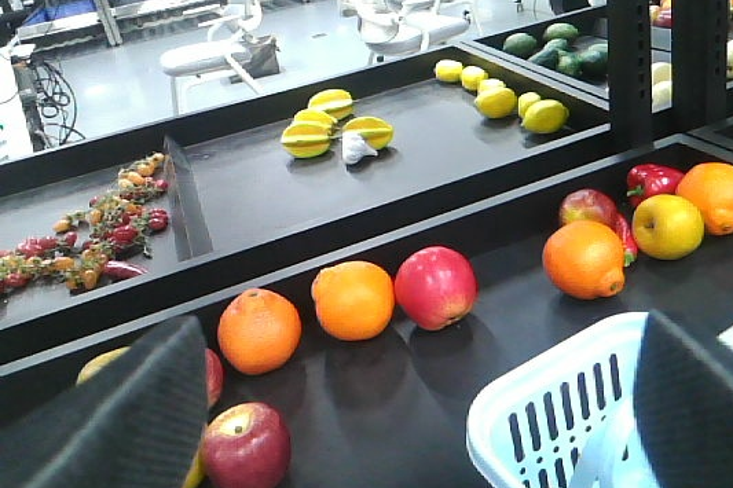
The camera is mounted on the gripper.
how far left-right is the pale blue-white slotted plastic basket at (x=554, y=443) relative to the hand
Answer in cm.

To line the gripper up with the pale blue-white slotted plastic basket at (x=554, y=443), it needs to move 10.3 cm to the right.

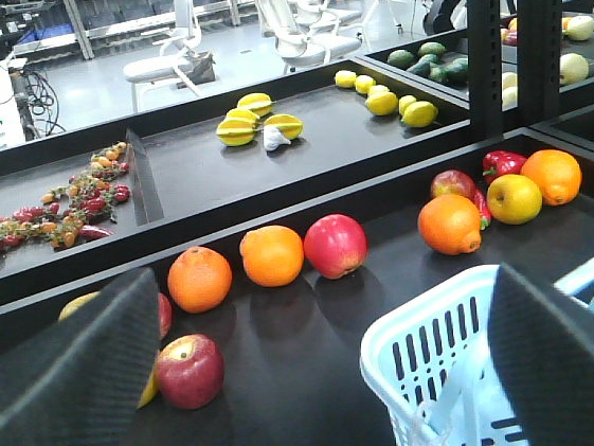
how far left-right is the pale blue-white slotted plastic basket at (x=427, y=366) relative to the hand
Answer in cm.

To line the gripper up with the pale blue-white slotted plastic basket at (x=427, y=366), it needs to move 10.3 cm to the right.

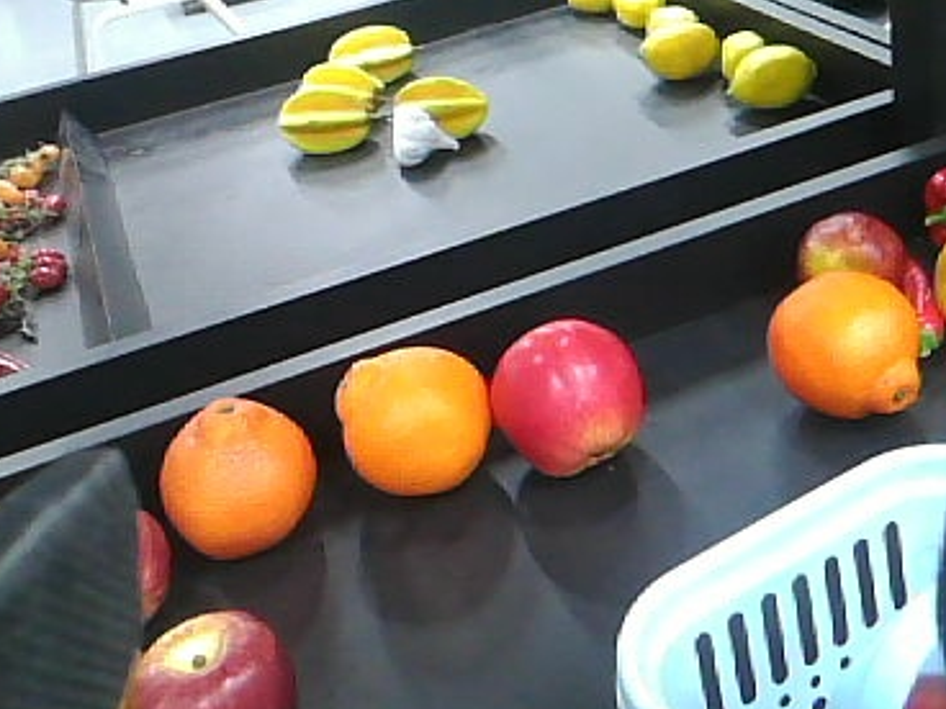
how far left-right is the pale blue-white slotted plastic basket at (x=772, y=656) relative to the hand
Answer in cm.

To line the gripper up with the pale blue-white slotted plastic basket at (x=772, y=656), it needs to move 9.7 cm to the right.

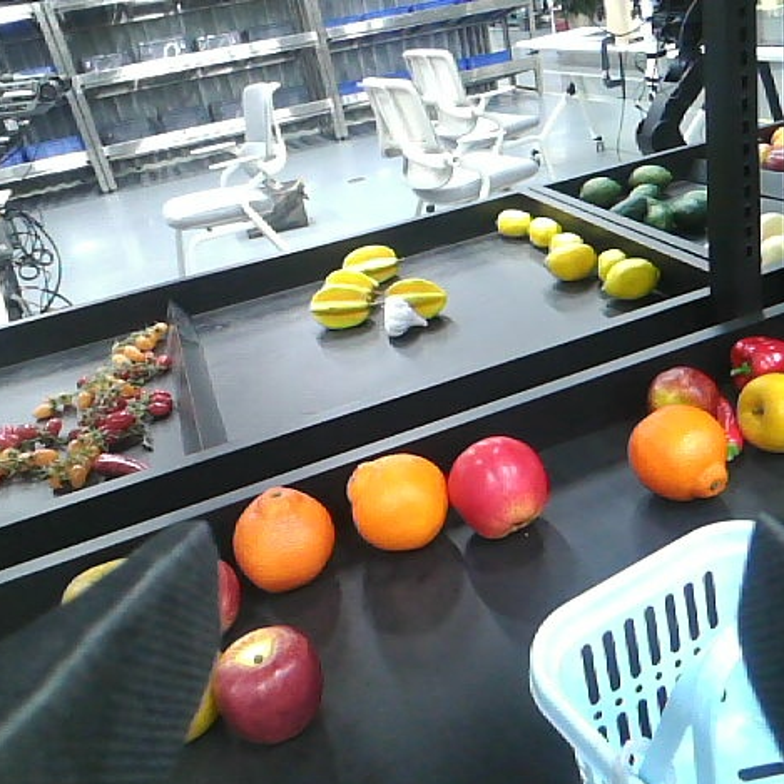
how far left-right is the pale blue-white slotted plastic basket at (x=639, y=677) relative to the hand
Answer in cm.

To line the gripper up with the pale blue-white slotted plastic basket at (x=639, y=677), it needs to move 10.1 cm to the right.

